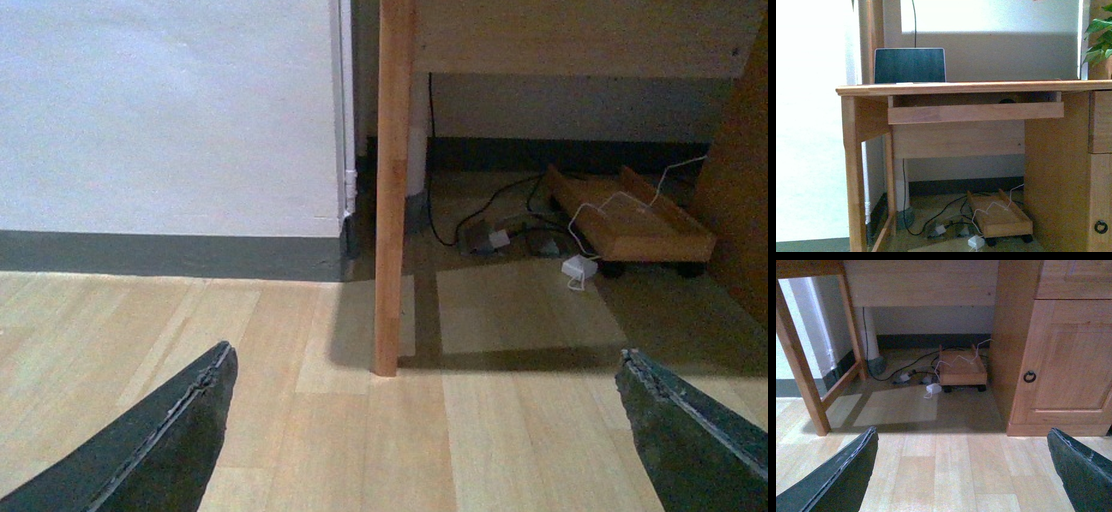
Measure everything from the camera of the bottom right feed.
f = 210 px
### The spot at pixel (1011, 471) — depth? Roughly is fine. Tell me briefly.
Maybe 72 cm.

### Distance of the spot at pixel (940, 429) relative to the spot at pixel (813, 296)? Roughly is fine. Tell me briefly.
Roughly 82 cm in a straight line.

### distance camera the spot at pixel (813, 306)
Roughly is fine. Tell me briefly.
Its depth is about 94 cm.

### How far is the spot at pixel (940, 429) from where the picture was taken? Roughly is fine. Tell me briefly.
Its depth is about 91 cm.

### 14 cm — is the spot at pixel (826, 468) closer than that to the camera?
Yes

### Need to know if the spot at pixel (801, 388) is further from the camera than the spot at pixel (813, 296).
No

